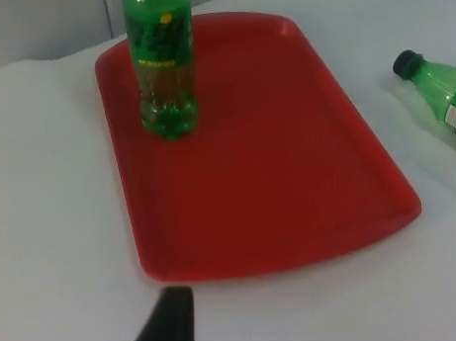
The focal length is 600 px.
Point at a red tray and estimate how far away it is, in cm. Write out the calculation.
Pixel: (282, 182)
Opposite edges: (120, 171), (359, 115)
Apparent span = √((359 − 120)² + (171 − 115)²) = 245 px
Real span ≈ 25.6 cm
Depth = focal length × real span ÷ apparent span = 600 × 25.6 ÷ 245 = 62.7 cm
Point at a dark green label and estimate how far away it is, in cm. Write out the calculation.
Pixel: (160, 43)
Opposite edges: (129, 44), (191, 36)
Apparent span = √((191 − 129)² + (44 − 36)²) = 63 px
Real span ≈ 5.8 cm
Depth = focal length × real span ÷ apparent span = 600 × 5.8 ÷ 63 = 55.2 cm
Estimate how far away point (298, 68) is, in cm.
71.5
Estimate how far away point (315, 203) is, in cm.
56.7
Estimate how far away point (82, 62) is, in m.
0.758
